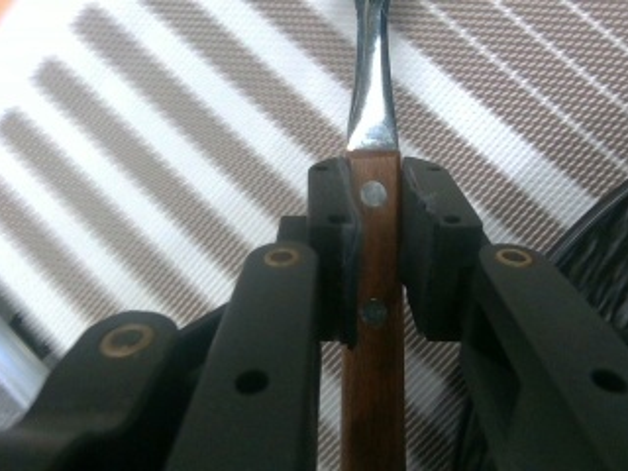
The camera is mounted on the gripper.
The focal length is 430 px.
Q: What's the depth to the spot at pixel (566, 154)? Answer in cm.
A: 11.6cm
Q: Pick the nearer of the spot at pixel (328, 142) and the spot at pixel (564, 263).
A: The spot at pixel (564, 263)
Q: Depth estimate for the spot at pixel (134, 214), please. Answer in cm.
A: 14.5cm
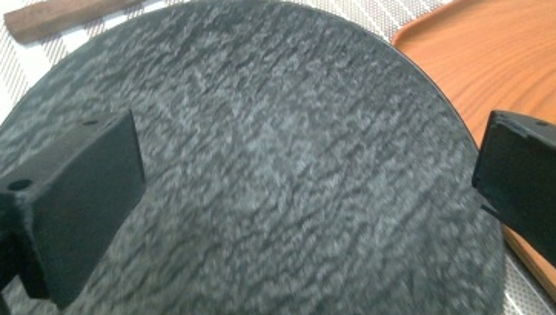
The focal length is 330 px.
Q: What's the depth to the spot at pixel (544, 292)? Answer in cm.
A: 14.8cm
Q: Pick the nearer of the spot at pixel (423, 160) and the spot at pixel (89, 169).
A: The spot at pixel (89, 169)
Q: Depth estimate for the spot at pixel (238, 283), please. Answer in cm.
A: 13.1cm
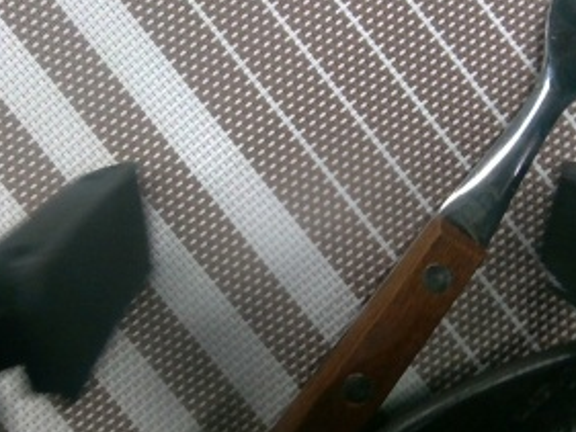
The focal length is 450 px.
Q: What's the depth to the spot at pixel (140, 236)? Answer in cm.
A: 8.6cm
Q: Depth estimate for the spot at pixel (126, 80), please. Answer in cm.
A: 10.1cm
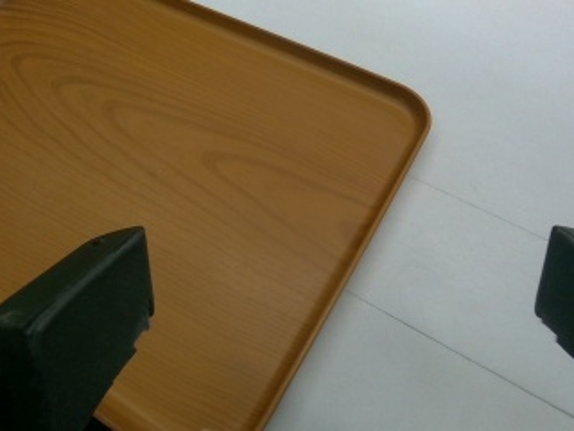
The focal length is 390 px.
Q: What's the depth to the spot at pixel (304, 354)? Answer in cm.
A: 18.5cm
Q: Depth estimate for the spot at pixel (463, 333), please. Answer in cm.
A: 20.0cm
